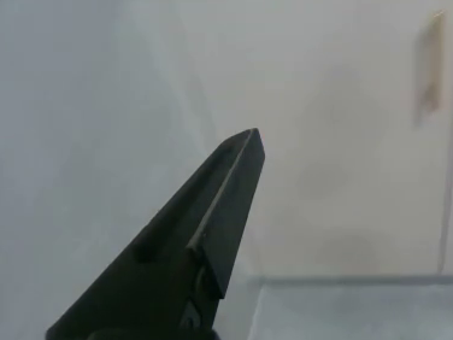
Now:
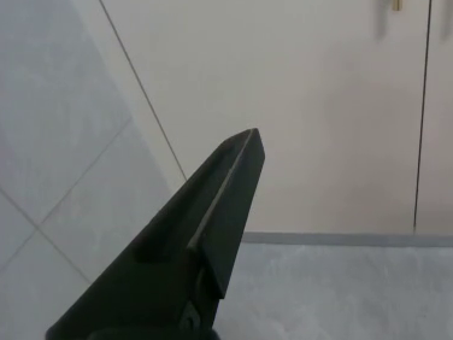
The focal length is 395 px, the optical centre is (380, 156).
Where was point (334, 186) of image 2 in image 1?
[371, 236]
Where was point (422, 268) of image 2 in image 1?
[444, 303]
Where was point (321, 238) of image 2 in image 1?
[353, 278]
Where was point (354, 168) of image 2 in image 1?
[390, 222]
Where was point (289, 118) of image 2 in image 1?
[339, 185]
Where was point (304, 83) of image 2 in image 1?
[354, 159]
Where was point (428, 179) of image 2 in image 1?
[451, 229]
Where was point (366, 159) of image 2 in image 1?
[401, 215]
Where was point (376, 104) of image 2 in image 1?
[412, 173]
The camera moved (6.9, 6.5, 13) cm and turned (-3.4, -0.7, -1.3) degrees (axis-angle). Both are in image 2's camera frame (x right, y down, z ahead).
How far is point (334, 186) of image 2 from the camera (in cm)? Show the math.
In image 1: (371, 236)
Lens distortion: small
Without the rotation = (371, 236) rotated by (3.4, 0.7, 1.3) degrees = (374, 212)
Parallax in x = 374 - 334 = 40 px
Pixels from centre = 374 - 380 = -6 px
Depth = (focal length × move right - pixels from centre × move ahead) / parallax = (395 × 6.9 - (-6) × 13) / 40 = (2725.5 - (-78)) / 40 = 2803.5 / 40 = 70.1 cm
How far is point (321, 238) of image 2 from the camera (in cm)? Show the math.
In image 1: (353, 278)
Lens distortion: small
Without the rotation = (353, 278) rotated by (3.4, 0.7, 1.3) degrees = (356, 252)
Parallax in x = 356 - 321 = 35 px
Pixels from centre = 356 - 380 = -24 px
Depth = (focal length × move right - pixels from centre × move ahead) / parallax = (395 × 6.9 - (-24) × 13) / 35 = (2725.5 - (-312)) / 35 = 3037.5 / 35 = 86.8 cm
